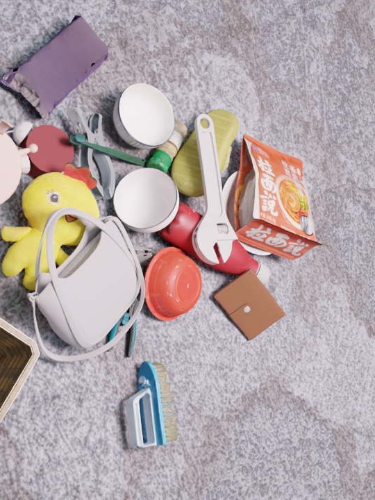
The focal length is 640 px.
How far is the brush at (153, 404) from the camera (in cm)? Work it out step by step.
Edges: (143, 362), (154, 446)
Real size across the view ~ 13.9 cm
Size in pixels = sqrt((154 - 143)**2 + (446 - 362)**2) = 85 px
Depth = focal length * real size / size in pixels = 640 * 13.9 / 85 = 104.7 cm
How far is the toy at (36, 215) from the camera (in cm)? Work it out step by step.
Edges: (80, 180), (6, 277)
Real size across the view ~ 19.3 cm
Size in pixels = sqrt((80 - 6)**2 + (277 - 180)**2) = 122 px
Depth = focal length * real size / size in pixels = 640 * 19.3 / 122 = 101.2 cm
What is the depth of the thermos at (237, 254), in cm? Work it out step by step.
Edges: (174, 217), (267, 282)
Real size across the view ~ 20.9 cm
Size in pixels = sqrt((267 - 174)**2 + (282 - 217)**2) = 113 px
Depth = focal length * real size / size in pixels = 640 * 20.9 / 113 = 118.4 cm
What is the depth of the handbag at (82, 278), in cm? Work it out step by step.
Edges: (73, 207), (73, 361)
Real size across the view ~ 23.4 cm
Size in pixels = 361 - 207 = 154 px
Depth = focal length * real size / size in pixels = 640 * 23.4 / 154 = 97.2 cm
